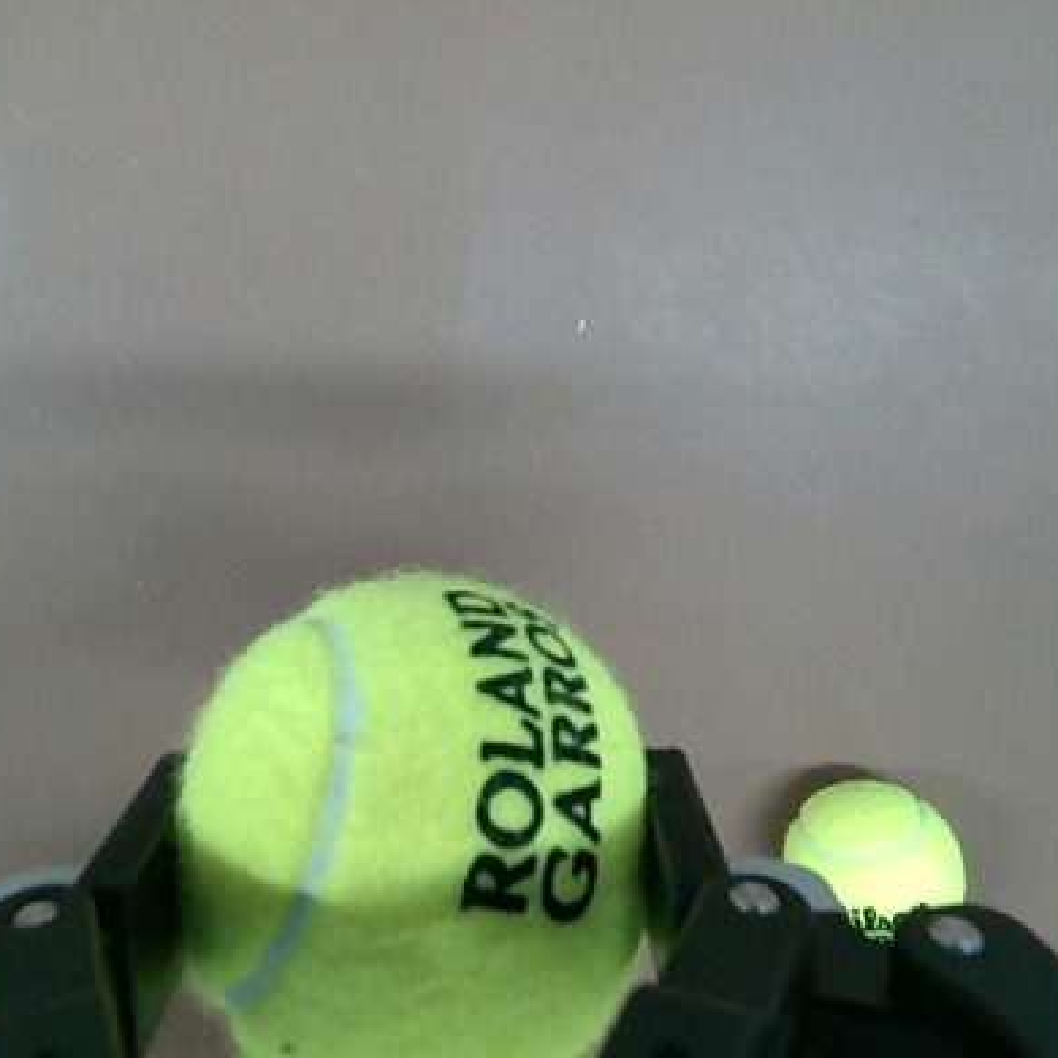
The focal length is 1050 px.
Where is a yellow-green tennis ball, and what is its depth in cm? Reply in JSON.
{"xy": [416, 779], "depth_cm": 11.7}
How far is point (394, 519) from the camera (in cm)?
45.9
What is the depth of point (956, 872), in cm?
39.9
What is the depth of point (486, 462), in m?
0.454
